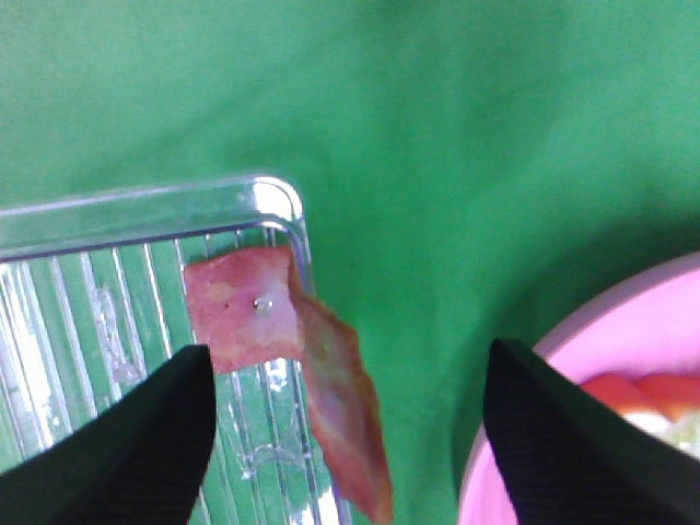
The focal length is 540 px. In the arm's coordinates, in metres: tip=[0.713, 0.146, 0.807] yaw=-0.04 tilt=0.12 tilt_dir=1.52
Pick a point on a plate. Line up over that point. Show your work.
Plate: at (638, 328)
Going straight down, the gripper lands at: (347, 380)
Offset right in the image ≈ 0.100 m
Offset up in the image ≈ -0.013 m, ignoring height (the point only appears above the landing spot because of the viewpoint)
Image right, in the arm's axes = (cos(yaw), sin(yaw)) = (cos(-0.04), sin(-0.04)) = (0.999, -0.040)
Image up, in the arm's axes = (-sin(yaw), cos(yaw)) = (0.040, 0.999)
Move = offset right * image right + offset up * image up = 0.100 * (0.999, -0.040) + (-0.013) * (0.040, 0.999) = (0.099, -0.017) m
New position = tip + move = (0.713, 0.146) + (0.099, -0.017) = (0.812, 0.129) m
Distance to move = sqrt(0.099^2 + (-0.017)^2) = 0.100 m
Already lined up (within 0.02 m)? 0.100 >= 0.02, so no
